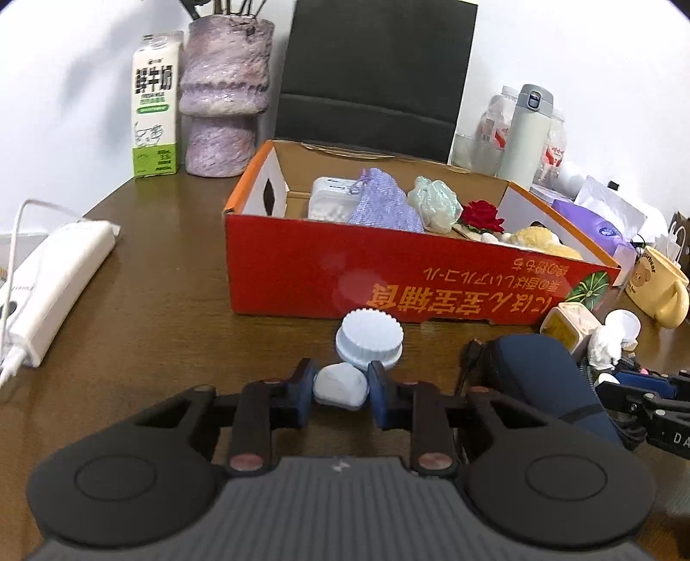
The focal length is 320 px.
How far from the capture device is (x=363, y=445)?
0.141m

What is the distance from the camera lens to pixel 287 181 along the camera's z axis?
0.354m

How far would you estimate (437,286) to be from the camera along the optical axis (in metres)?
0.198

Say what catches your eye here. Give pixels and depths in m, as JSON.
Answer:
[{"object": "purple knitted pouch", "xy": [384, 203], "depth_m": 0.277}, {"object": "red rose", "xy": [480, 215], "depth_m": 0.349}, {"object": "pale blue ribbed cap", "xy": [370, 341], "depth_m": 0.176}, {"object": "brown wooden table", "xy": [164, 268], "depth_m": 0.229}, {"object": "red cardboard box", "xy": [327, 268], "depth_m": 0.176}]

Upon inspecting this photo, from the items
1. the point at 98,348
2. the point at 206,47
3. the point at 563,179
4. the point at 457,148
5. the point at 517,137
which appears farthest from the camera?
the point at 563,179

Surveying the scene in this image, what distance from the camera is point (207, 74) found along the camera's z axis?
0.320 metres

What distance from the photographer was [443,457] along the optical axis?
0.061 m

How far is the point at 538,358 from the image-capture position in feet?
0.529

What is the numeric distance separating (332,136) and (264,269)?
309 mm

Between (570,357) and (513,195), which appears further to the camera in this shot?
(513,195)

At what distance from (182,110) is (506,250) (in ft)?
1.400

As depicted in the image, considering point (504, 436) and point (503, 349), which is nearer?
point (504, 436)

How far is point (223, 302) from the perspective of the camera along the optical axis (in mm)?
209

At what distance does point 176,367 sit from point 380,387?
11.7 cm

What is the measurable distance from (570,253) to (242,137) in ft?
1.410

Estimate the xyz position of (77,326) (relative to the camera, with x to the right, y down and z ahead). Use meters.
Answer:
(-0.180, 0.025, 0.162)

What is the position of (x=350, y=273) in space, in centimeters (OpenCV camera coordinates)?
(0.4, -0.8, 18.2)

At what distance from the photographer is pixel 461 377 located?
18.3cm
